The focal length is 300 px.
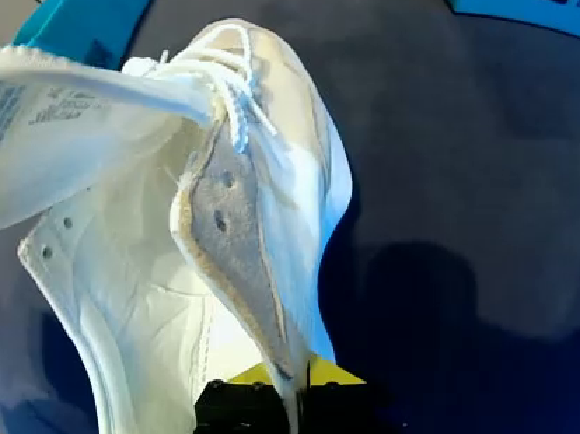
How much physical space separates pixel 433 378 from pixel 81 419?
36.6 centimetres

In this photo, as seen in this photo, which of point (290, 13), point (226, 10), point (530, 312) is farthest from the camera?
point (226, 10)

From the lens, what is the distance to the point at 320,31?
23.8cm

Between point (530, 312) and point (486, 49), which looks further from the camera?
point (486, 49)

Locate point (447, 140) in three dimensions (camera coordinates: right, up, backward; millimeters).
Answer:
(110, 56, -183)

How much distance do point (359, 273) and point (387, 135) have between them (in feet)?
0.325

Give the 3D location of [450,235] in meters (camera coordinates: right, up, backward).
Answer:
(0.102, -0.010, -0.168)

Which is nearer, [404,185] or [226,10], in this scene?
[404,185]

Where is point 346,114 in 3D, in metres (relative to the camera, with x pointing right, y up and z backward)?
(0.042, 0.078, -0.209)

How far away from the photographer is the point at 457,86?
0.623 feet

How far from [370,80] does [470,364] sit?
0.715 ft

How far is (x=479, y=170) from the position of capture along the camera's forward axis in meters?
0.172

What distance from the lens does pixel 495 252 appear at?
0.157 meters

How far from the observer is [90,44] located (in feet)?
0.867

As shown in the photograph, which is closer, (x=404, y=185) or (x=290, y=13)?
(x=404, y=185)

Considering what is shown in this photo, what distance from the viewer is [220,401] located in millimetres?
79

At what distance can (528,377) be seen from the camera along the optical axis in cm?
12.8

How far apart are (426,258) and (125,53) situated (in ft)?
1.462

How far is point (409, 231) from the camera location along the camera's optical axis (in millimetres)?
177

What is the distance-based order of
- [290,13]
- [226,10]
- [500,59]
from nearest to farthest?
1. [500,59]
2. [290,13]
3. [226,10]

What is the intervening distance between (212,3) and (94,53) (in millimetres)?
164

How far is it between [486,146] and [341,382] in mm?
186

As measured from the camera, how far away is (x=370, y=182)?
0.628 ft
